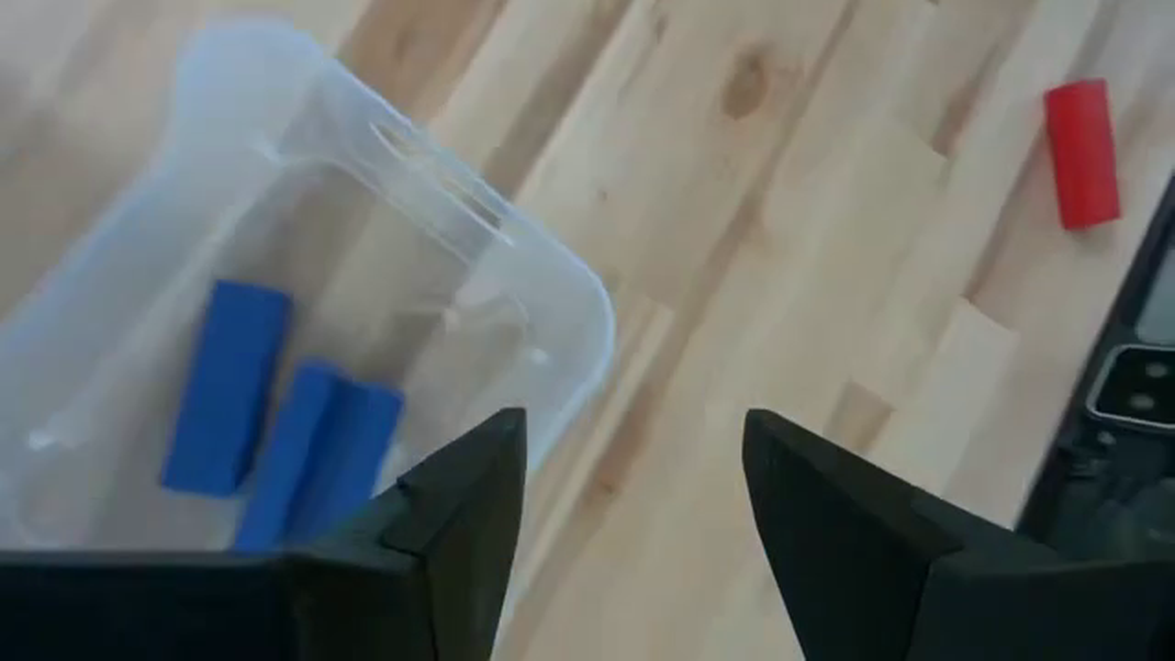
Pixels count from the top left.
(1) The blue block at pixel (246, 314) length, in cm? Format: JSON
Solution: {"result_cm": 7.4}
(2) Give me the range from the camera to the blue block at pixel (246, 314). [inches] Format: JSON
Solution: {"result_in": 8.2}
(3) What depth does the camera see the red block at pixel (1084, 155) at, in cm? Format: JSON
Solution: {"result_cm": 31.8}
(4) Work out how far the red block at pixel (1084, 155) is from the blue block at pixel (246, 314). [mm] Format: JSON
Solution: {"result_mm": 413}
